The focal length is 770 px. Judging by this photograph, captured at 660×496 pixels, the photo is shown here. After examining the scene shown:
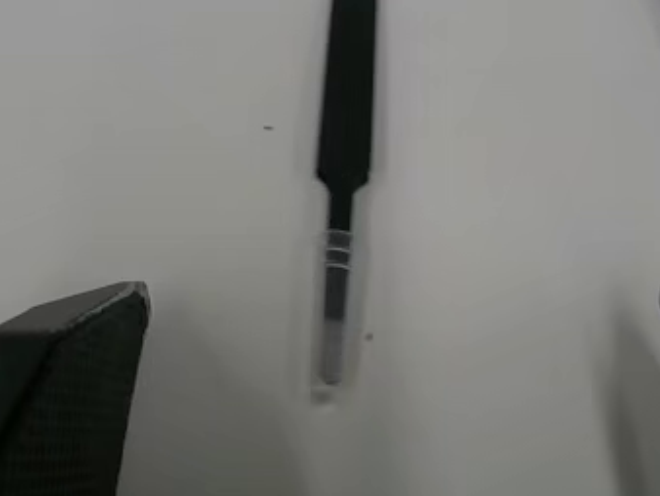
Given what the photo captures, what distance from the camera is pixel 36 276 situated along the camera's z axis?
107 mm

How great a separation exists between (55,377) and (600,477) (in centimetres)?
7.0

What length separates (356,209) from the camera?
4.59 inches

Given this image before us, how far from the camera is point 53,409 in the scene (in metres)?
0.072

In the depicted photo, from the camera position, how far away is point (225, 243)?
112 mm

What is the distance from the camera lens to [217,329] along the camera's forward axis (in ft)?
0.347

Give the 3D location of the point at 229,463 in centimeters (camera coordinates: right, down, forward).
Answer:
(-1.3, 2.7, 9.8)

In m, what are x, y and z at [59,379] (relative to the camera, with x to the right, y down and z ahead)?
(-0.025, 0.012, 0.072)

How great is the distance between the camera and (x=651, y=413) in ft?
0.345

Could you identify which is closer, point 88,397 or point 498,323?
point 88,397

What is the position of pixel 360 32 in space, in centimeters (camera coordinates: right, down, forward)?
(0.5, -3.7, 13.2)

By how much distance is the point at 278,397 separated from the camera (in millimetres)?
102

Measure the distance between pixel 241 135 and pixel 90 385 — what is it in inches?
2.09

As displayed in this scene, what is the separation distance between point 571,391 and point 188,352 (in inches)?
2.07

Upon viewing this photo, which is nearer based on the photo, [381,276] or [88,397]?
[88,397]

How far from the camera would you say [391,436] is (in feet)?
0.331

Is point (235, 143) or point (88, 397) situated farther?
point (235, 143)

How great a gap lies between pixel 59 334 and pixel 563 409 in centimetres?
6.7

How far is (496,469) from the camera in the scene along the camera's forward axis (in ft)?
0.329

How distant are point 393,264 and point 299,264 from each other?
0.014 m

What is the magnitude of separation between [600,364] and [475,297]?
20 mm
